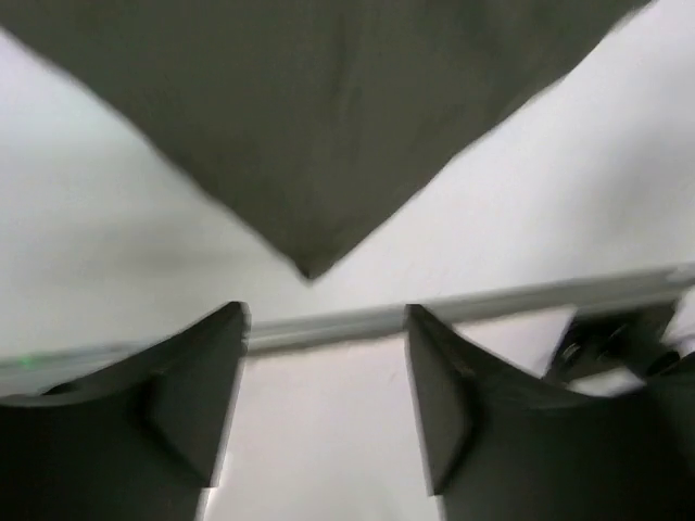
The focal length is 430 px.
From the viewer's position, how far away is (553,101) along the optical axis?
1.002ft

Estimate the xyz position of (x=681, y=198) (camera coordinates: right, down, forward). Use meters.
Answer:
(0.343, -0.067, 0.423)

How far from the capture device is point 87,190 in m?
0.224

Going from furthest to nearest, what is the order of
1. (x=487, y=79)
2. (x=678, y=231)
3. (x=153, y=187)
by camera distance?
(x=678, y=231) → (x=487, y=79) → (x=153, y=187)

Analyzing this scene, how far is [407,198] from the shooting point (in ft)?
0.983

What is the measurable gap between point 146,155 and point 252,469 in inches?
11.52

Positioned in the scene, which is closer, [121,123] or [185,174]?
[121,123]

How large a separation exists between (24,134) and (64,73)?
35 millimetres

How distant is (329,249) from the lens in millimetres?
296

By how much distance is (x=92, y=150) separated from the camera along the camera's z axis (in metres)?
0.215

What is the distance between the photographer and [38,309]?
0.246 m

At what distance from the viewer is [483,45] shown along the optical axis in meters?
0.257

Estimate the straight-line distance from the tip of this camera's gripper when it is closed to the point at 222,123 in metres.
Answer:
0.136

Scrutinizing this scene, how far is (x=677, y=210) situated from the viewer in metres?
0.430

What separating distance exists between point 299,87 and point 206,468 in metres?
0.195

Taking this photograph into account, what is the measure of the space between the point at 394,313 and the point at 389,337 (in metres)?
0.023

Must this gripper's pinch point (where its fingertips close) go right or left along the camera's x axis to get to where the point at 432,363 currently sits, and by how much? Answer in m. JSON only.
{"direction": "right", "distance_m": 0.029}

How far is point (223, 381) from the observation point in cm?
12.8

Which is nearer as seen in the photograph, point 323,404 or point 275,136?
point 275,136

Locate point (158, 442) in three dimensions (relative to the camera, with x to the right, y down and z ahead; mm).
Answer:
(-36, 35, 84)

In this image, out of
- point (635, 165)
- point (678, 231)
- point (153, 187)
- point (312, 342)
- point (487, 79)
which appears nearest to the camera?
point (153, 187)

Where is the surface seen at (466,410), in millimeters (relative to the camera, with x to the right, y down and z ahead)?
(24, 27, 80)

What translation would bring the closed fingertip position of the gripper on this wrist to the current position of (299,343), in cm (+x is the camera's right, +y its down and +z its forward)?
(-2.6, 4.5, 18.4)

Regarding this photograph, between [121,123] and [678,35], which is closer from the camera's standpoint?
[121,123]

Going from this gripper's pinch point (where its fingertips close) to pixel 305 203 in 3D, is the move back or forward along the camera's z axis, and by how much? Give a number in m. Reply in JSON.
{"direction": "forward", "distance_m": 0.122}

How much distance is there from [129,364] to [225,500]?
1.211ft

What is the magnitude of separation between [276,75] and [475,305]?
0.266 m
